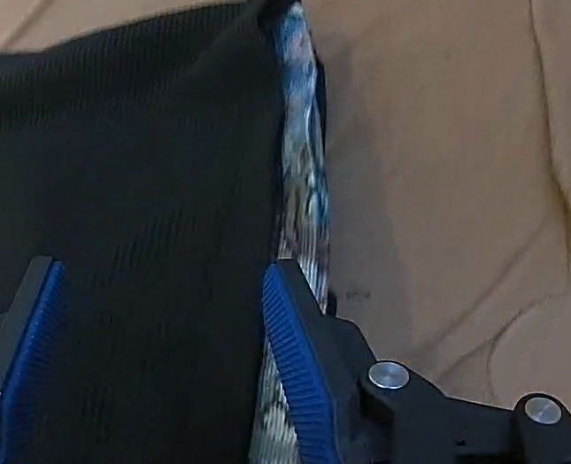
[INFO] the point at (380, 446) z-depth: 2.9 in.
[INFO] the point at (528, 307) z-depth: 7.2 in.
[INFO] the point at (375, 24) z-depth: 8.8 in.
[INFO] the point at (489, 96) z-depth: 8.0 in.
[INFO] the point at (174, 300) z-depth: 6.2 in.
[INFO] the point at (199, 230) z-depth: 6.5 in.
